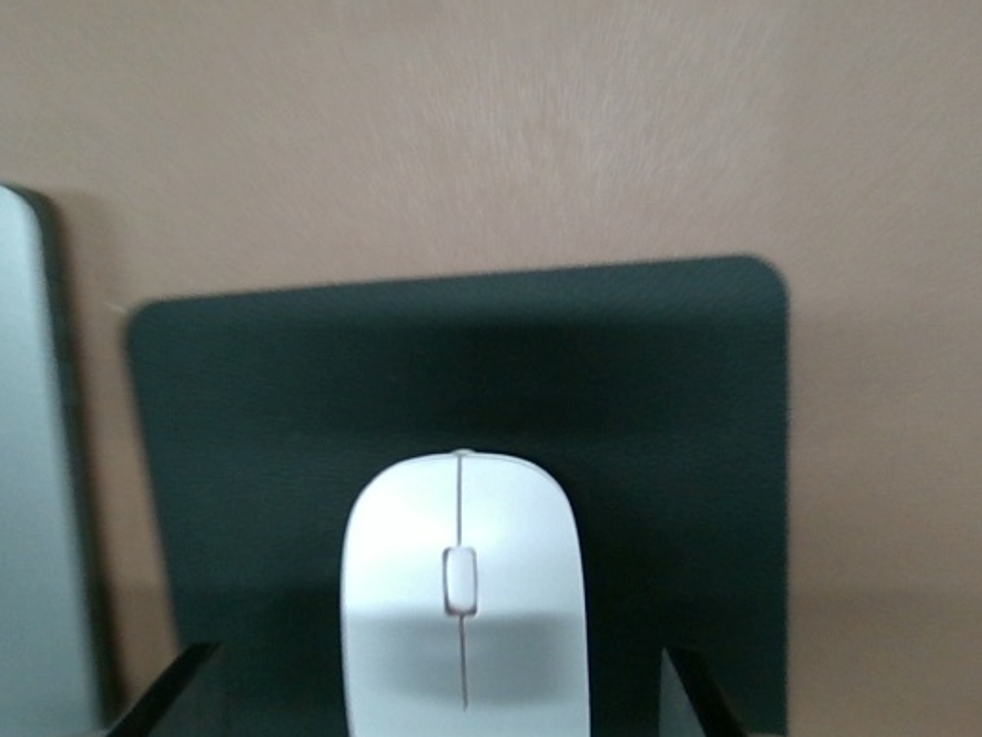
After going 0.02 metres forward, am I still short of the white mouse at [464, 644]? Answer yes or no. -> No
